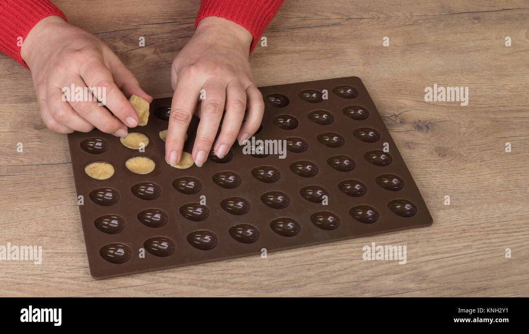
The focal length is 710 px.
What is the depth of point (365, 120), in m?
0.757
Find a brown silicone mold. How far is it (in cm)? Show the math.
Pixel: (248, 185)
Edges: (81, 217), (401, 158)
Apparent size = √((401 - 81)² + (217 - 158)²) = 325 px
True size ≈ 30.8 cm
Depth = focal length × true size / apparent size = 710 × 30.8 / 325 = 67.3 cm
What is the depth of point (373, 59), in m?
0.851
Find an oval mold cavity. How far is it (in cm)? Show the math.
Pixel: (160, 246)
Edges: (143, 245), (175, 247)
Apparent size = √((175 - 143)² + (247 - 245)²) = 32 px
True size ≈ 2.8 cm
Depth = focal length × true size / apparent size = 710 × 2.8 / 32 = 62.1 cm
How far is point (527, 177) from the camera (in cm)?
72.8
